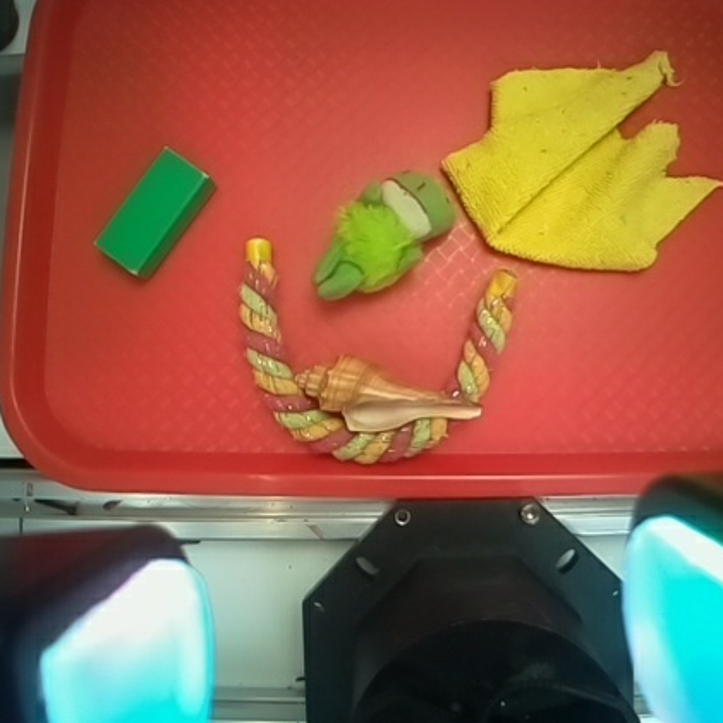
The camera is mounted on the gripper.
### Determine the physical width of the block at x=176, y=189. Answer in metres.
About 0.031 m across.

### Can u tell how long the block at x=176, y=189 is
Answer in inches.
Looks like 2.3 in.

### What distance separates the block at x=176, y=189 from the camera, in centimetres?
Somewhere near 26.8 cm.

